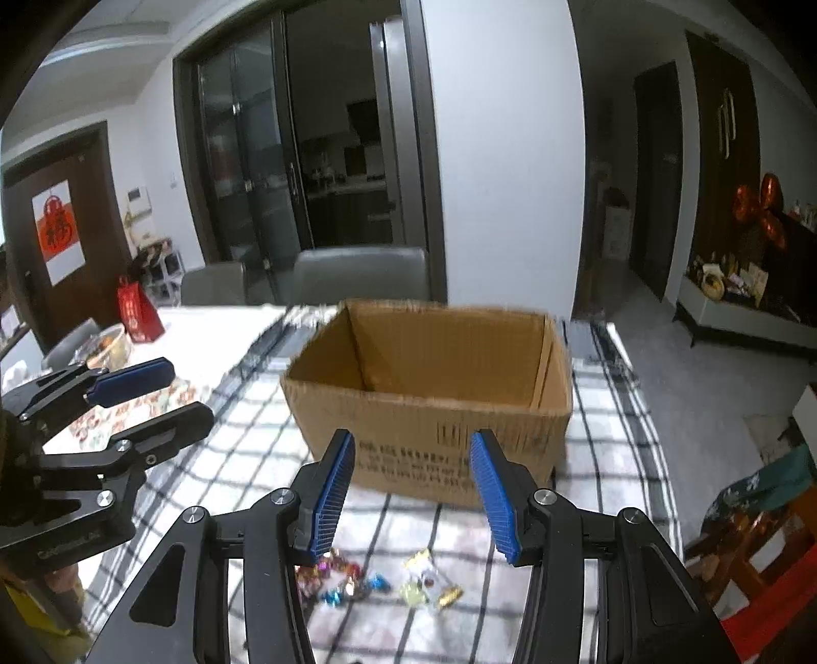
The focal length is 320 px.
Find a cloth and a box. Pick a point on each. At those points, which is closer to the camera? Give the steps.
Cloth: at (614, 467), depth ≈ 30.0 cm
Box: at (412, 377), depth ≈ 39.5 cm
Comparison: 30.0 < 39.5
Closer to the camera: cloth
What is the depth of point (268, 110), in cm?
115.4
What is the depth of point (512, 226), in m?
1.191
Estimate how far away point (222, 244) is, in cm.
173.4
